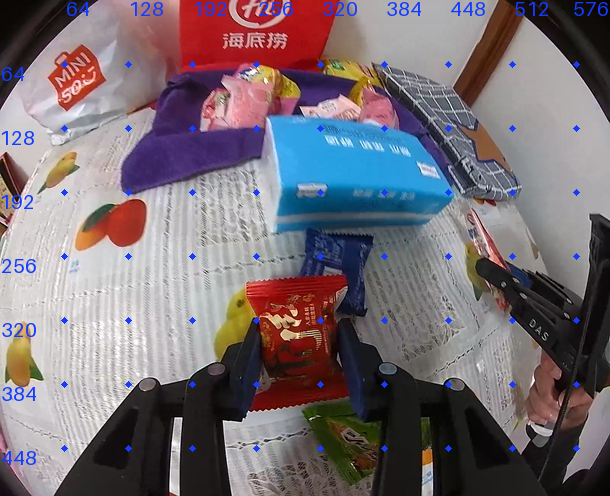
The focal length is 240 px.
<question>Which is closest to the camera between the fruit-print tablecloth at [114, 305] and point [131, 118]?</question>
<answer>The fruit-print tablecloth at [114, 305]</answer>
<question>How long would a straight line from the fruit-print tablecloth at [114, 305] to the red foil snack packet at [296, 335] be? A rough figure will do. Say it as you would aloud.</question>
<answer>Fourteen centimetres</answer>
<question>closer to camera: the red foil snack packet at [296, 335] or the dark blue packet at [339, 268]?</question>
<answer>The red foil snack packet</answer>
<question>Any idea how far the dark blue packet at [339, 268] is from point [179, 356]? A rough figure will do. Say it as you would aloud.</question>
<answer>Twelve centimetres</answer>
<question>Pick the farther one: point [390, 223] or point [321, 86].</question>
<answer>Point [321, 86]</answer>
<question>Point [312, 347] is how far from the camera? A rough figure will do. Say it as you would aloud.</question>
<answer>Ten centimetres</answer>
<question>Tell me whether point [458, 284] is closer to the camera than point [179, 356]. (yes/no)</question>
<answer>No</answer>
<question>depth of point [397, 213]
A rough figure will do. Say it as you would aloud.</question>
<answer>Eighteen centimetres</answer>
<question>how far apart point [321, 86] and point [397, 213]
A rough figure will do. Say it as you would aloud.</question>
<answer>Twenty-eight centimetres</answer>
